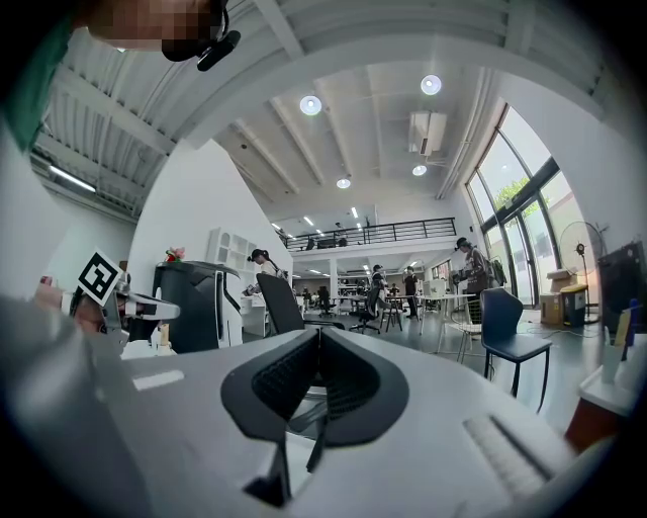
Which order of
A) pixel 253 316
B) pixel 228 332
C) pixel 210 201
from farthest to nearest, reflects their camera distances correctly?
pixel 253 316
pixel 210 201
pixel 228 332

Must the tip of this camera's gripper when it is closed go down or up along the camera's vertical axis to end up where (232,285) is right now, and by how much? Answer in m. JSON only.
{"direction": "down", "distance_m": 0.230}

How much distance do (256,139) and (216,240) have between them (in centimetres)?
412.8

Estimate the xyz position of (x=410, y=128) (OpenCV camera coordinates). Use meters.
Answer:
(2.420, -3.374, 3.067)

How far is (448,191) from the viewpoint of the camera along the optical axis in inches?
175.55

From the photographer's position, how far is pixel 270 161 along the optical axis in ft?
16.283

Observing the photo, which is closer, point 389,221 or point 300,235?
point 389,221

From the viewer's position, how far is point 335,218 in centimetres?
666.8

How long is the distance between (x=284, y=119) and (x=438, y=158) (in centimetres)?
506.8

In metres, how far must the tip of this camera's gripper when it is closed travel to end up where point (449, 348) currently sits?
2.524

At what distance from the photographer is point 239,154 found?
4.576 meters

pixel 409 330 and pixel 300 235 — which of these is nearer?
pixel 409 330

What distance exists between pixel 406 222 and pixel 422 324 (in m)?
4.046

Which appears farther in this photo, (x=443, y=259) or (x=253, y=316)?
(x=443, y=259)

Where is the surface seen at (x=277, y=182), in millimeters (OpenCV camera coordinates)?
(-1882, -3119, 6156)

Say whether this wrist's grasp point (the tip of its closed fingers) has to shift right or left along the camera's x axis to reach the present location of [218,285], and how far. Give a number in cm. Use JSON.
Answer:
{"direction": "left", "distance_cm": 83.3}

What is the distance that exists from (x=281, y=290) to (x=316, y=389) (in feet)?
2.852

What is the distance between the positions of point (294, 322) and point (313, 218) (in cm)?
632.1

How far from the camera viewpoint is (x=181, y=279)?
2.838 feet

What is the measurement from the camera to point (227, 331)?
43.15 inches

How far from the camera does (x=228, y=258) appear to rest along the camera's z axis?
95.57 inches

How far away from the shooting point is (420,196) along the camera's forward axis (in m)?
5.186

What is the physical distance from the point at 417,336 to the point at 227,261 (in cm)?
357.3

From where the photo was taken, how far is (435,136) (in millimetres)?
2970

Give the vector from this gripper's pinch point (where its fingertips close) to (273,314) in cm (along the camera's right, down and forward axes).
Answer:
(-24.4, 26.3, 65.4)

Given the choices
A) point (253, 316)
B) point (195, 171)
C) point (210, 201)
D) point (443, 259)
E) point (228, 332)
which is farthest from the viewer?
point (443, 259)

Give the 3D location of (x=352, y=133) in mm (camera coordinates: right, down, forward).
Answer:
(1012, -3913, 4120)
